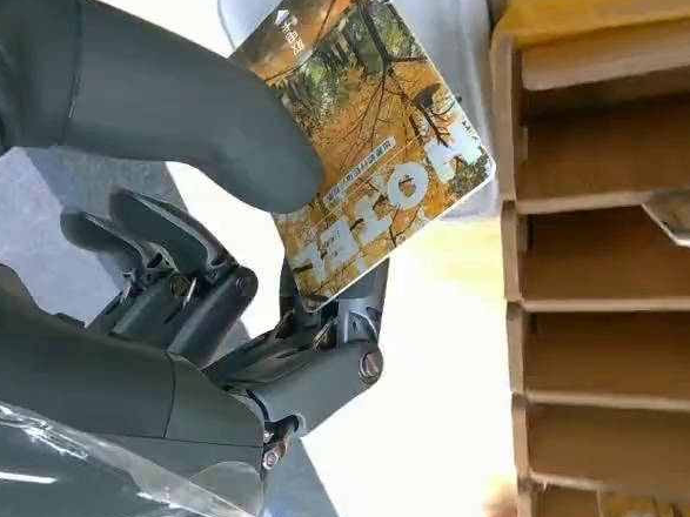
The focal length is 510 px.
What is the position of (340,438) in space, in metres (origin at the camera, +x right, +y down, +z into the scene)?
(-0.004, 0.130, 0.366)

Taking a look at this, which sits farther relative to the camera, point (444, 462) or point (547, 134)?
point (444, 462)

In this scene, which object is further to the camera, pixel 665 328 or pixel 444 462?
pixel 444 462

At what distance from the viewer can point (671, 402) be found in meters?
0.12

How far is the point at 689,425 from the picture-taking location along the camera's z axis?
5.42 inches

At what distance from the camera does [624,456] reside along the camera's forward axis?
136mm

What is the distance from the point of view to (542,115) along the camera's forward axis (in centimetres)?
16.4

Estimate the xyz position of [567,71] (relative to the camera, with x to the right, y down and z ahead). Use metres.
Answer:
(0.049, -0.042, 0.115)

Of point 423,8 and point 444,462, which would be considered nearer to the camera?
point 423,8

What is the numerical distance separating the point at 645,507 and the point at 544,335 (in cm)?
4.8

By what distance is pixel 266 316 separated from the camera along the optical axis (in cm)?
31.9

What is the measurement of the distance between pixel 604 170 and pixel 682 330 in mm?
51

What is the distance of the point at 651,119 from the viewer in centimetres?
14.2

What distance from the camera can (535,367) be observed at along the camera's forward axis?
0.14 meters

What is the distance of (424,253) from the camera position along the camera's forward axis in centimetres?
24.1

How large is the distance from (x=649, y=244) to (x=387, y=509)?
0.35 meters

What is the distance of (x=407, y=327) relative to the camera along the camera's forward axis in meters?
0.27

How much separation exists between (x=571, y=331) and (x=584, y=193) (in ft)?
0.16

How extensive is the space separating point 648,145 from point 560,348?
5.8cm

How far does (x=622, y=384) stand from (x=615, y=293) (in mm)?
25

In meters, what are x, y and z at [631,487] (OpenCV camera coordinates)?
(0.072, 0.057, 0.129)
